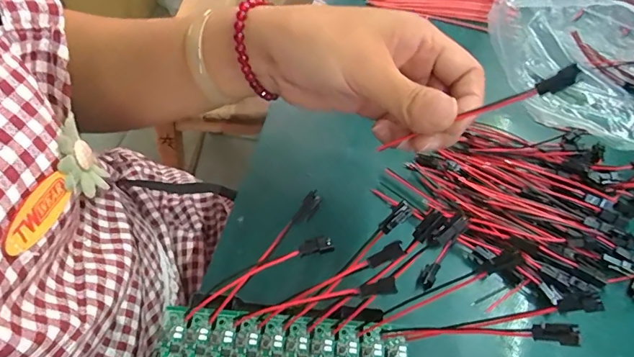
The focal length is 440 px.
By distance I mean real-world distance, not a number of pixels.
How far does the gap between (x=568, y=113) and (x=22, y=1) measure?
401 millimetres

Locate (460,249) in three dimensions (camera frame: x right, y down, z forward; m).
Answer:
(0.102, 0.050, 0.314)

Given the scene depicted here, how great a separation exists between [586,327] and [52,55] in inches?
13.91

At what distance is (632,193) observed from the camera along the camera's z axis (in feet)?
1.088

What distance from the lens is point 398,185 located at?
1.107 ft

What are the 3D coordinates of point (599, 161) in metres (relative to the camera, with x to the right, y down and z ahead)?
(0.218, -0.013, 0.341)

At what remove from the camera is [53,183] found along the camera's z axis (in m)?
0.197

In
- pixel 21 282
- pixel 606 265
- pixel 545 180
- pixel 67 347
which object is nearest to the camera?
pixel 21 282

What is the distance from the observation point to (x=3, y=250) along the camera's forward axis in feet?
0.569

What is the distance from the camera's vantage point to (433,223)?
0.225 meters

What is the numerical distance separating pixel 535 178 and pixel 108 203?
30.5cm

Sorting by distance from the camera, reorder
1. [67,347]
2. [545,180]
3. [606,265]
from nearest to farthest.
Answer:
[67,347], [606,265], [545,180]

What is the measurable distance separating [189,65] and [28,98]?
0.317 feet

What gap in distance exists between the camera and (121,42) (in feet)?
1.015

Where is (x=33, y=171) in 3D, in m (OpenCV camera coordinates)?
(-0.122, -0.003, 0.189)

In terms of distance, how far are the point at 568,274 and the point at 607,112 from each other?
6.79 inches

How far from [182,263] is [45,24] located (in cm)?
22.0

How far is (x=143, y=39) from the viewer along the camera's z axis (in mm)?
305

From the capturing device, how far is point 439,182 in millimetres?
332

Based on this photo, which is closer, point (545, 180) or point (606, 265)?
point (606, 265)

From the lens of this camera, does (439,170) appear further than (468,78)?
Yes

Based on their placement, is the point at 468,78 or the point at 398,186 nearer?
the point at 468,78

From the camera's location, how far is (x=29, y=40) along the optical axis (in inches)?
8.60
